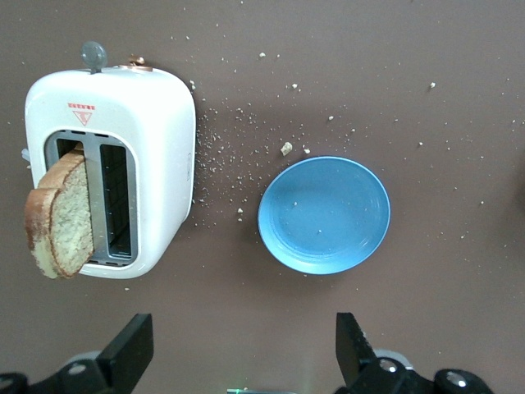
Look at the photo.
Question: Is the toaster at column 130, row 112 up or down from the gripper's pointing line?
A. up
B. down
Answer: A

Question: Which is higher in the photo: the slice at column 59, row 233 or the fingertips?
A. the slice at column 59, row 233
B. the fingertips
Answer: A

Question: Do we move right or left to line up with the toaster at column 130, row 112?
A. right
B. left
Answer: B

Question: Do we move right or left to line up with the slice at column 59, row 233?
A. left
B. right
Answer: A

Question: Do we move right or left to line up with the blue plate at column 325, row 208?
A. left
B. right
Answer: B

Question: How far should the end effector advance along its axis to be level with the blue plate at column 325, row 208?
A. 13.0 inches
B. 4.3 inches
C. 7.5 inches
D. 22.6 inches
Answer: A

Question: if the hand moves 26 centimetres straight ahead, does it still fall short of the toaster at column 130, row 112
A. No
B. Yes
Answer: A

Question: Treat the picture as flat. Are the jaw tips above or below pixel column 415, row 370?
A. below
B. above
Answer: B

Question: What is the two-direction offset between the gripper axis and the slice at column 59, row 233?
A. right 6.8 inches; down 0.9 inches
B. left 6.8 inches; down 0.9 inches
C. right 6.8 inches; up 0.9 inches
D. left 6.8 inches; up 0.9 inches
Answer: D

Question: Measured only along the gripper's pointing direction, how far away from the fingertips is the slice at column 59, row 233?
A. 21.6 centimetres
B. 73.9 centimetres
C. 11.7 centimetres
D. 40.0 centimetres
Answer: C

